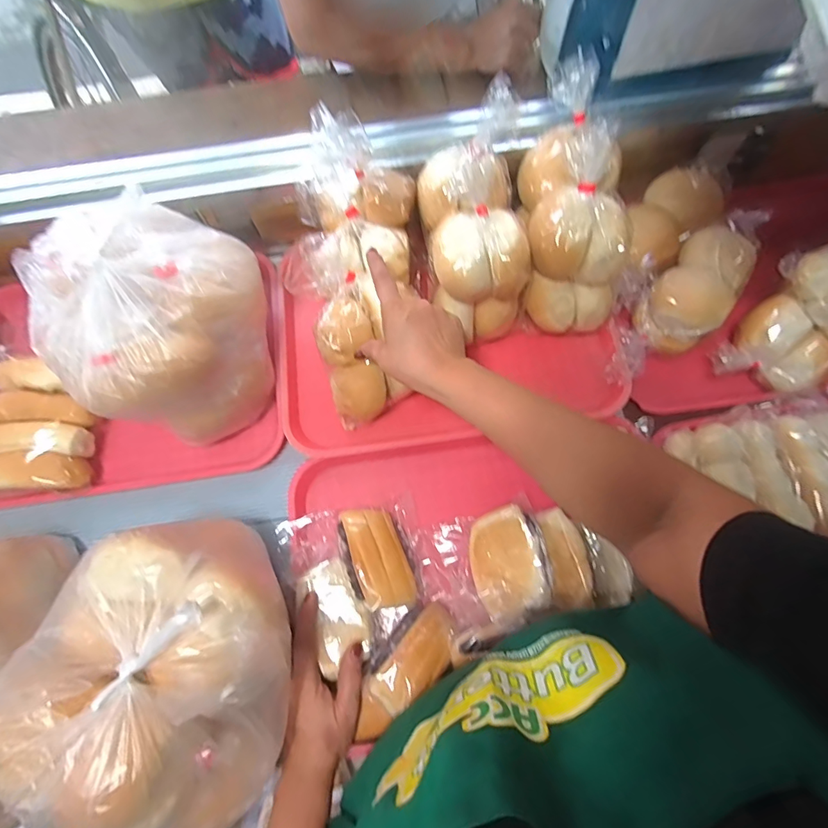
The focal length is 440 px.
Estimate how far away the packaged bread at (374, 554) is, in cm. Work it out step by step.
Edge pixels: (365, 509), (394, 607)
Physical span ≈ 11.1 cm
Span in pixels = √((394 - 365)² + (607 - 509)²) = 102 px
Distance from the camera = focal length × physical span / span in pixels = 440 × 11.1 / 102 = 47.9 cm
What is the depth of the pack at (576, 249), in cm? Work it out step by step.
Edge pixels: (583, 182), (582, 332)
Physical span ≈ 16.5 cm
Span in pixels = √((583 - 582)² + (332 - 182)²) = 150 px
Distance from the camera = focal length × physical span / span in pixels = 440 × 16.5 / 150 = 48.4 cm
